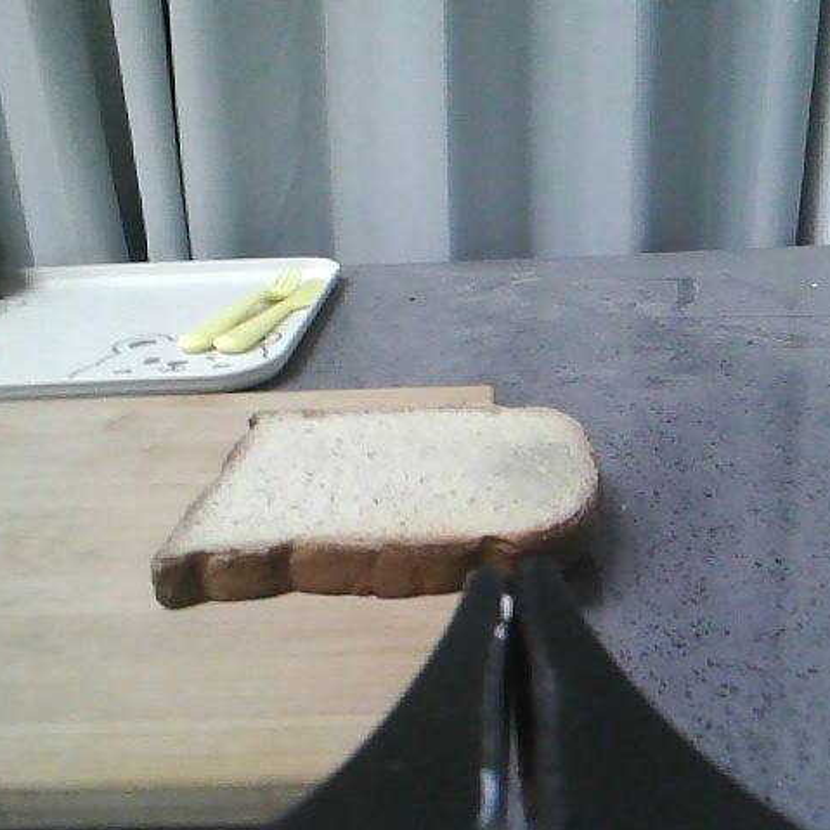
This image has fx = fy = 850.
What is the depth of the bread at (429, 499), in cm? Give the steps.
Actual span ~ 13.7 cm
Edges: (188, 511), (598, 492)
Span in pixels = sqrt((598 - 188)**2 + (511 - 492)**2) = 410 px
Depth = focal length * actual span / span in pixels = 850 * 13.7 / 410 = 28.4 cm
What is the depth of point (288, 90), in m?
0.721
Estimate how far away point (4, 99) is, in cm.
70.0
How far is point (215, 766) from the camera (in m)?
0.206
